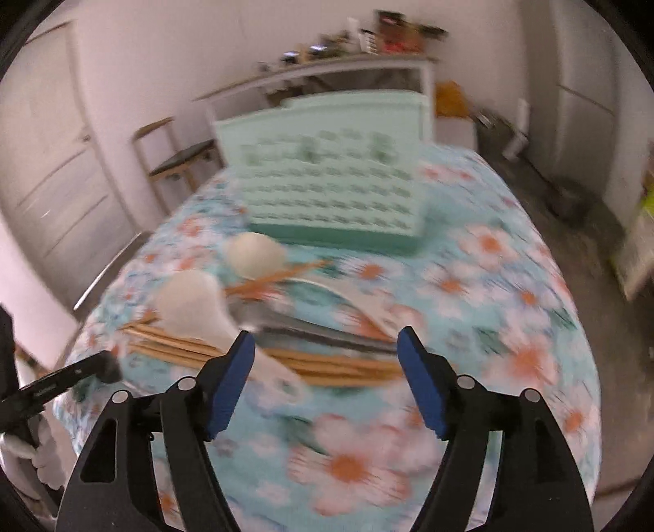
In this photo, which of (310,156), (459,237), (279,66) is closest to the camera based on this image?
(310,156)

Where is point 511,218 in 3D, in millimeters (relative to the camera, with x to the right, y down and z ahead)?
(226, -62, 236)

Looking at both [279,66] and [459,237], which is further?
[279,66]

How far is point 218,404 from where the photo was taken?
6.8 cm

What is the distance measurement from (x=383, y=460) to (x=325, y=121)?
0.763 feet

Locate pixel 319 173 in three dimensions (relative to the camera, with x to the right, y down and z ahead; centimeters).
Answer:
(-0.4, -8.3, 20.5)

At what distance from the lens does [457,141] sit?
4.586 ft

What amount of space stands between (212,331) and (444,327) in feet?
0.586

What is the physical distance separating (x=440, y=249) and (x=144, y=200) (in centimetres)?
182.7

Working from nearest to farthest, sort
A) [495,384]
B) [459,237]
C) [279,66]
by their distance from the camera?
[495,384] → [459,237] → [279,66]

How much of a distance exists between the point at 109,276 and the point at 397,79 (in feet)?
7.993

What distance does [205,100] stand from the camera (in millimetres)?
1022

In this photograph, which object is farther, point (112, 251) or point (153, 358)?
point (112, 251)

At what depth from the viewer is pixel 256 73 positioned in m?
1.926

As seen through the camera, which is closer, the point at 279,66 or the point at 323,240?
the point at 323,240

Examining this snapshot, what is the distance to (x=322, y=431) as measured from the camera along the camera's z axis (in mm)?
132

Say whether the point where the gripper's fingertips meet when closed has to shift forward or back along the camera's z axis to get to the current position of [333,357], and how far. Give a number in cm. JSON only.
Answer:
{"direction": "forward", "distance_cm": 2.9}

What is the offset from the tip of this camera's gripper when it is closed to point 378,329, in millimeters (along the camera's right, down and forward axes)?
(39, 7, 48)

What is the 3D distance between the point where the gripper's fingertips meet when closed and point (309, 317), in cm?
6.4

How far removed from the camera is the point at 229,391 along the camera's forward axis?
0.078 meters

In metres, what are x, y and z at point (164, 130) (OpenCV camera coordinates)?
(-1.127, -0.986, 1.307)

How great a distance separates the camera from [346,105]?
15.4 centimetres

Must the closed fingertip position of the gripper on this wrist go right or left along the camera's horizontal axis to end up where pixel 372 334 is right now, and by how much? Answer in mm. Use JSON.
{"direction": "right", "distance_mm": 34}

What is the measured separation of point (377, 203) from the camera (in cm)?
21.0

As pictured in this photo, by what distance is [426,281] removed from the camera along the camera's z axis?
0.652ft

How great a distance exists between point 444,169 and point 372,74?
187.9cm

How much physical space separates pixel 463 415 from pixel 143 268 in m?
0.352
